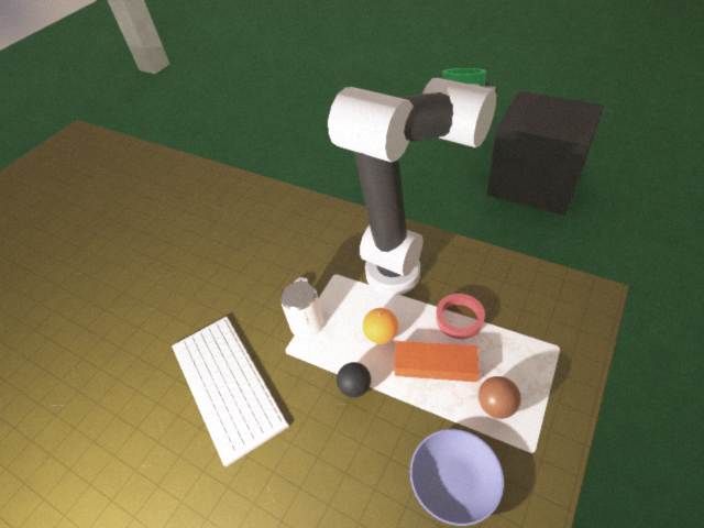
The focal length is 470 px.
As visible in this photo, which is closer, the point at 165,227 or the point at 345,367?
the point at 345,367

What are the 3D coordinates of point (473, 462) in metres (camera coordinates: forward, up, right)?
(0.809, -0.340, 0.208)

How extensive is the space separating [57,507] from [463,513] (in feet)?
2.311

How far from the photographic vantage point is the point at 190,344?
1014mm

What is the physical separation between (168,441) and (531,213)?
5.887 feet

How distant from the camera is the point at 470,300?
100.4cm

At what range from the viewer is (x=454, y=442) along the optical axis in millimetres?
824

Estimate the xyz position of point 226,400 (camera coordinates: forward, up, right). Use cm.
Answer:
(91.9, -26.6, -24.5)

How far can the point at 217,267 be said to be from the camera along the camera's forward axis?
1.173m

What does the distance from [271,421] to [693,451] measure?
1333 millimetres

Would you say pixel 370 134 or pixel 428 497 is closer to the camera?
pixel 370 134

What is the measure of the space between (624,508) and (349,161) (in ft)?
6.208

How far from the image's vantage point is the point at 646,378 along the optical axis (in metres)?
1.591

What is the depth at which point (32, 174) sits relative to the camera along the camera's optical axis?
1522 millimetres

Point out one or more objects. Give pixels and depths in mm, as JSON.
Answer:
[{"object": "can", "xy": [303, 309], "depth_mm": 932}, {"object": "ball", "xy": [353, 380], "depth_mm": 869}, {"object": "bowl", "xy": [457, 477], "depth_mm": 798}]

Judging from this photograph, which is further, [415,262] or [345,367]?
[415,262]

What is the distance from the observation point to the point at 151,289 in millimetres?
1148

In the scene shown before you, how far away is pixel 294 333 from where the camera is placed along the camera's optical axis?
101.5 cm
